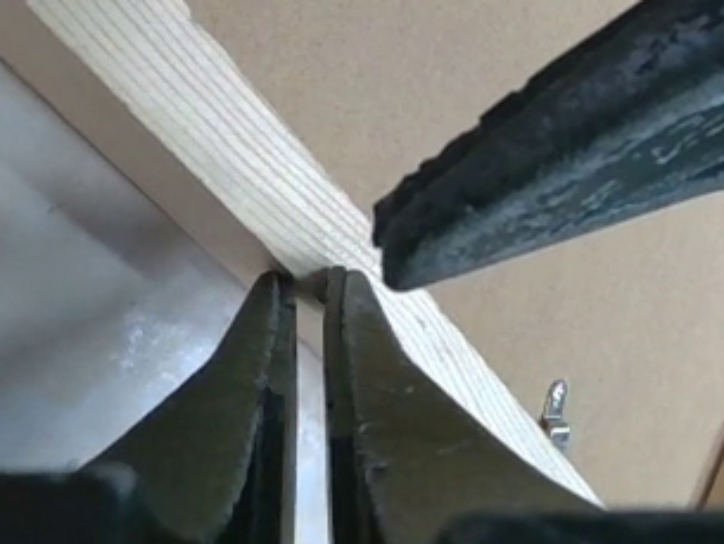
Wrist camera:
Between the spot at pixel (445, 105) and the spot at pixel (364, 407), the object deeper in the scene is the spot at pixel (445, 105).
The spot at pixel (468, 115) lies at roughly 7.6 inches from the camera.
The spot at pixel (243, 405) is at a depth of 3.8 inches.
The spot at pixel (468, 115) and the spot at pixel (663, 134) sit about 5.0 inches from each other.
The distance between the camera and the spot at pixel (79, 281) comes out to 5.6 inches.
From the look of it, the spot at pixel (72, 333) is 5.6 inches from the camera.
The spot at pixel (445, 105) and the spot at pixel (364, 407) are 4.0 inches apart.
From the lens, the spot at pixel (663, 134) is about 2.7 inches away.
